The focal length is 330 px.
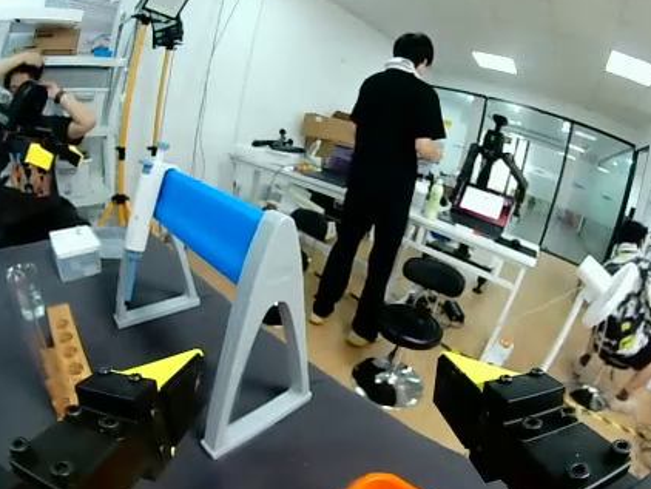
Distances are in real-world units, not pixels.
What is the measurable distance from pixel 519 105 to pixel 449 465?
19.129 ft

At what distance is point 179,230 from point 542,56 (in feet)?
13.95

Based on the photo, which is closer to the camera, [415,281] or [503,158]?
[415,281]

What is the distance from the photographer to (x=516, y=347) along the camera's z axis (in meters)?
1.95

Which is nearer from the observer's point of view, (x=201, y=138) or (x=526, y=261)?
(x=526, y=261)

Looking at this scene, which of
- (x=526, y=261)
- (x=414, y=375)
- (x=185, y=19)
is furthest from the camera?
(x=185, y=19)

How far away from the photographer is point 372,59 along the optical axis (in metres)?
3.93

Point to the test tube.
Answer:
[28,295]

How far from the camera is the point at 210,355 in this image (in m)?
0.45

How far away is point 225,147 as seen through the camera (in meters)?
2.82

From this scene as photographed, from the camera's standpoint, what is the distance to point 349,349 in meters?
1.74

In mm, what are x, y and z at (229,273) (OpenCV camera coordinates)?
(-87, 27, 285)

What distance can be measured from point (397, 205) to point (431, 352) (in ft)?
3.04

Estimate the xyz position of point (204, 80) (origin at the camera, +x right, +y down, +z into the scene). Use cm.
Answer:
(-101.2, -136.8, 234.9)

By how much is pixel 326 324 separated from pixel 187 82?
2.14 m

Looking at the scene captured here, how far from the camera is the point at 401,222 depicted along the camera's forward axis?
1.62 m

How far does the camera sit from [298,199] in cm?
331.1

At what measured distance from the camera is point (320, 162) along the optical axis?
8.425 ft
